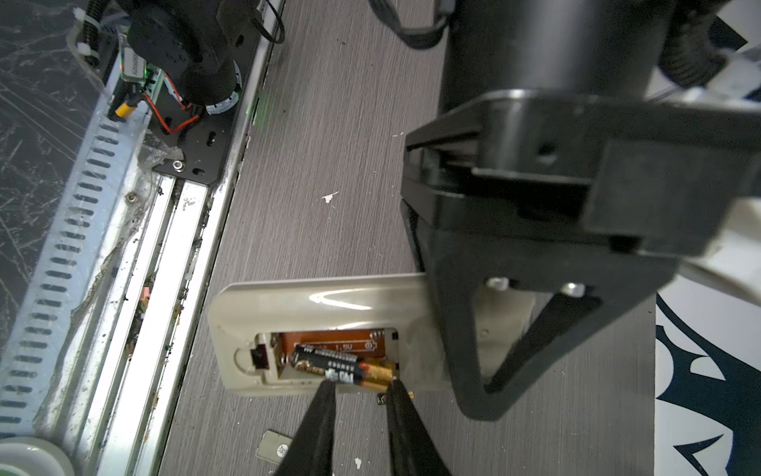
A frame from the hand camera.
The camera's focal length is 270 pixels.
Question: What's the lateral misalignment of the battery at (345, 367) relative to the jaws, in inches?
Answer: Left by 0.2 in.

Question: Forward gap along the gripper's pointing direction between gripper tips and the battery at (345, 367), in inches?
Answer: ~0.4 in.

